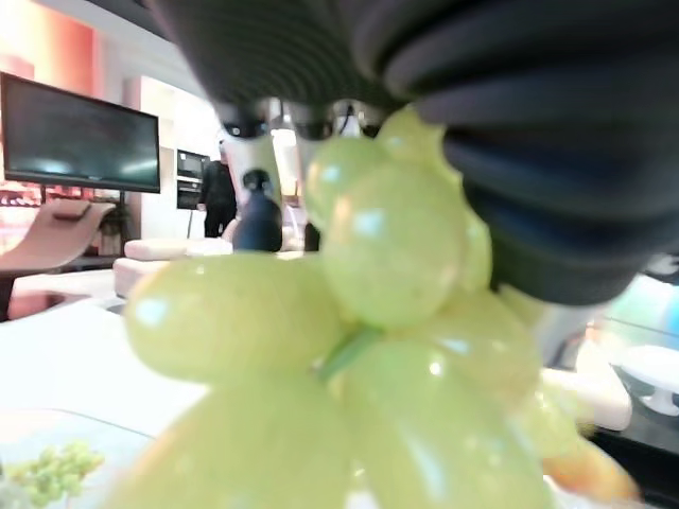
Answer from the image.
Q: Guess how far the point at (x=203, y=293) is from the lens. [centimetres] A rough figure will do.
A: I'd say 5 centimetres.
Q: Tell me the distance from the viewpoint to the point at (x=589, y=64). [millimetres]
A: Somewhere near 36 millimetres.
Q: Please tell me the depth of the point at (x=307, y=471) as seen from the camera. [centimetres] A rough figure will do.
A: Depth: 7 centimetres.
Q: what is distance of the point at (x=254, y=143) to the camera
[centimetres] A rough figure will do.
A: That's 11 centimetres.
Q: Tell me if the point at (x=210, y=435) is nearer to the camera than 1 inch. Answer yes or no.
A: no
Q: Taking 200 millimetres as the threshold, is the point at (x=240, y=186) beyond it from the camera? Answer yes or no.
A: no
